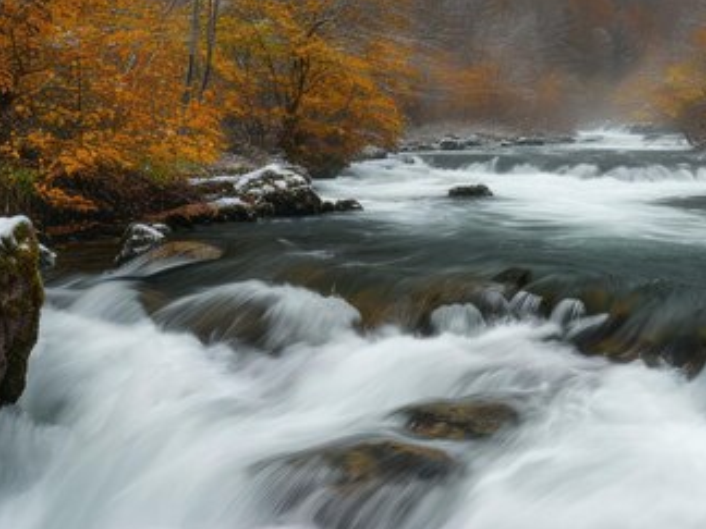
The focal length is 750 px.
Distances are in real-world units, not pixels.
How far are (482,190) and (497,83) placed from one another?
1108 inches

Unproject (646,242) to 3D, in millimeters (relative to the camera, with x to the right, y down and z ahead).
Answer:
(3841, -287, 9550)

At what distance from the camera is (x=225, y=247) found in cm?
932

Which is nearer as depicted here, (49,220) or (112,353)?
(112,353)

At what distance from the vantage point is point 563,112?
50306 millimetres

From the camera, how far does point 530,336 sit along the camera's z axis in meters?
6.16

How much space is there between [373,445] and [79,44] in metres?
5.70

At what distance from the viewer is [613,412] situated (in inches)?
193

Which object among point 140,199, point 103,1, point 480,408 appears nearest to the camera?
point 480,408

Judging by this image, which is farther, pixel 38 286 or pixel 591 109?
pixel 591 109

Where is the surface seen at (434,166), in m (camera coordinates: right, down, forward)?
(2.53, -3.02, 22.80)

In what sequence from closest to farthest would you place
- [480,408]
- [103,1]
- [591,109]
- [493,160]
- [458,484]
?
[458,484], [480,408], [103,1], [493,160], [591,109]

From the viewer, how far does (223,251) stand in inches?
358

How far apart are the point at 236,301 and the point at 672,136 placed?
123 feet

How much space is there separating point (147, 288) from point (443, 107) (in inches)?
1306

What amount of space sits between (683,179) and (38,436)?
55.4 feet

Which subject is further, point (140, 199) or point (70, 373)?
point (140, 199)

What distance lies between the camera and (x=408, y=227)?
432 inches

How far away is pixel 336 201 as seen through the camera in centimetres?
1290

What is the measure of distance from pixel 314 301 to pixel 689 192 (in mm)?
11697

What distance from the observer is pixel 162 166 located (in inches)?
410

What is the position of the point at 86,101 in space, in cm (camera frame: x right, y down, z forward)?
(-305, -190, 885)

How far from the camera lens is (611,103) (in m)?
62.0
